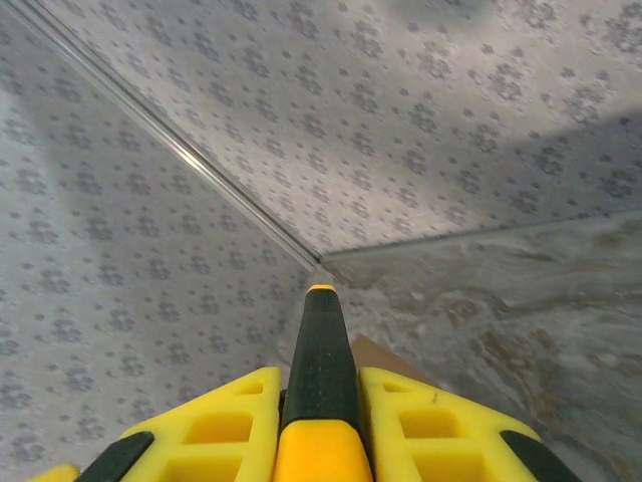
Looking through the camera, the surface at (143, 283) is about 75.9 centimeters away.
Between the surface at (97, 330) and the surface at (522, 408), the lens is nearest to the surface at (522, 408).
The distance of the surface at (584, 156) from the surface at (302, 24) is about 39.4 centimeters.
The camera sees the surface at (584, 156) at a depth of 48.3 centimeters.
